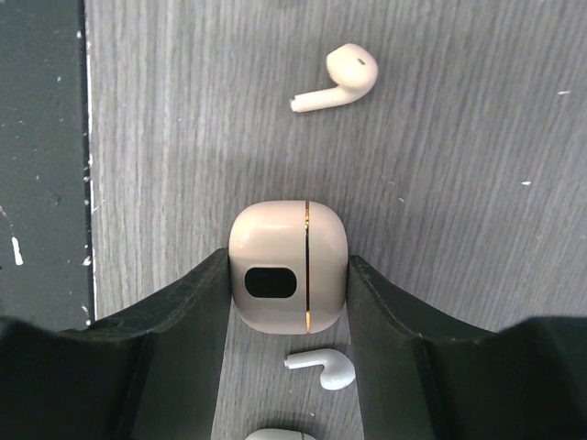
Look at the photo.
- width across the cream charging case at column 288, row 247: 0.04m
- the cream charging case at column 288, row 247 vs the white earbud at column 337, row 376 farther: the white earbud
